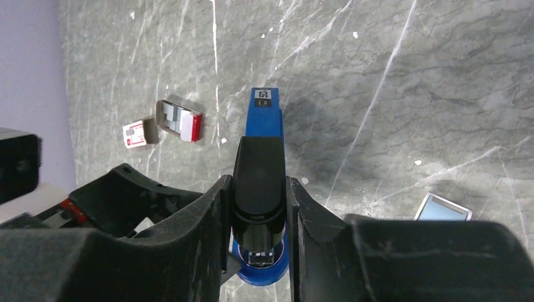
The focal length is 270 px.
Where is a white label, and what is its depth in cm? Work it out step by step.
Location: (132, 130)
Endpoints: (132, 123), (136, 146)
Size in pixels = √((136 - 132)² + (146 - 123)²) = 23 px
Real size ≈ 3.5 cm
Distance from the camera = focal length · real size / size in pixels = 270 · 3.5 / 23 = 41.1 cm
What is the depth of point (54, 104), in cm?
60.7
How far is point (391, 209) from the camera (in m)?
0.212
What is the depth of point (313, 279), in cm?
6.6
